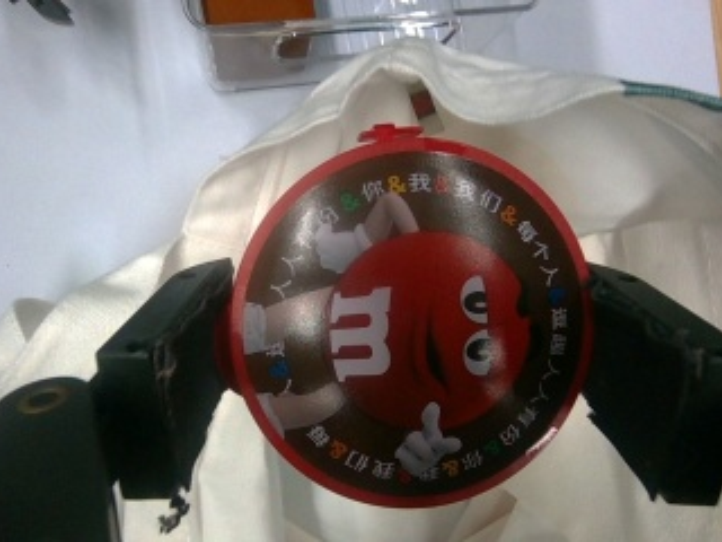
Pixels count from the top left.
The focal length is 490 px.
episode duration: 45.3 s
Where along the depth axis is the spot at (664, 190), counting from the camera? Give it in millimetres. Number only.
183
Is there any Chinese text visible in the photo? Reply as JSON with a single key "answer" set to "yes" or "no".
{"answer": "yes"}
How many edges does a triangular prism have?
9 edges
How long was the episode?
45.3 s
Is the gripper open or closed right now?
It's open, with its jaws spread to either side of the round red container.
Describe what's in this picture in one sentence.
Two black gripper jaws sit on either side of a round red container with an M&M's character on it, resting on cream-colored fabric, with a clear plastic tray behind.
